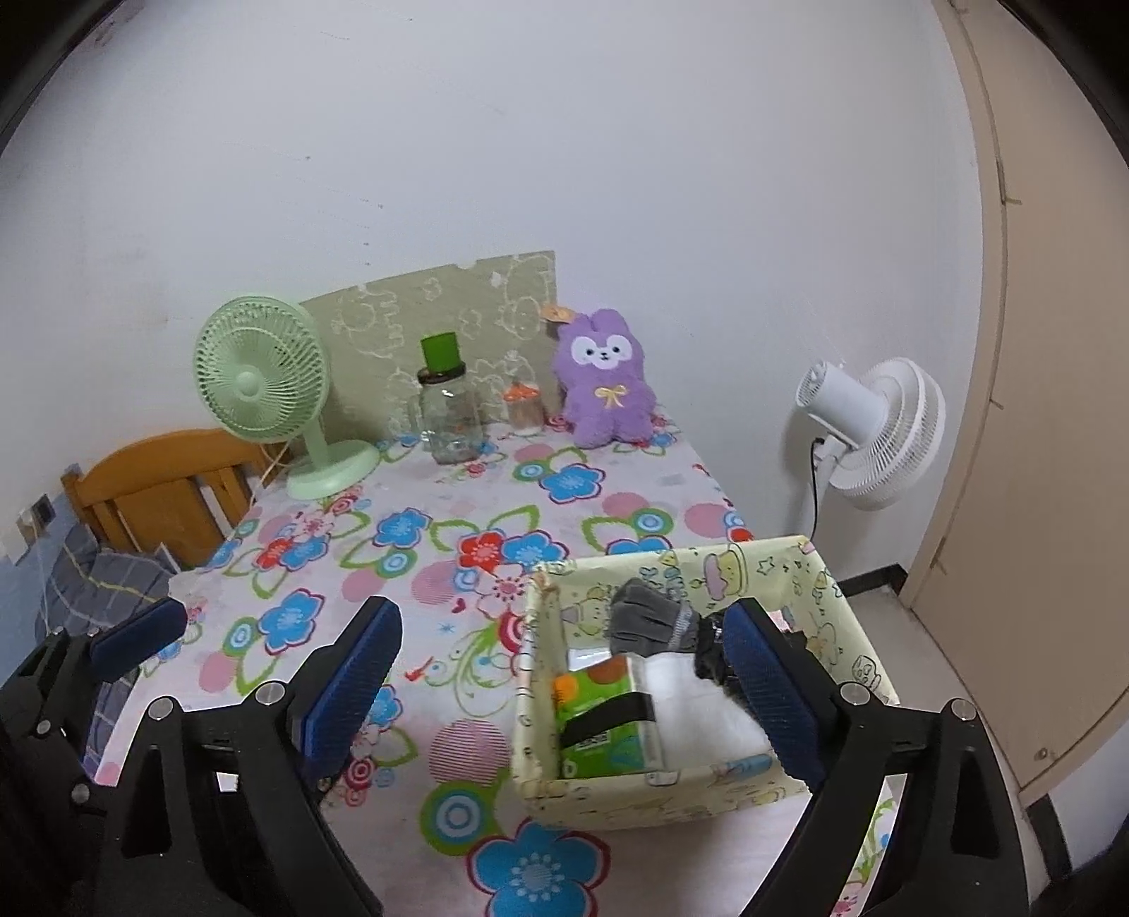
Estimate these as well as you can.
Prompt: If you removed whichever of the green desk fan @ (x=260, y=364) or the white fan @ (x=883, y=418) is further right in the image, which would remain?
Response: the green desk fan

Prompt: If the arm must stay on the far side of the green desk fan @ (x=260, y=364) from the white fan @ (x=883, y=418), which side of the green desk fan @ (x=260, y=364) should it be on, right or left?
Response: left

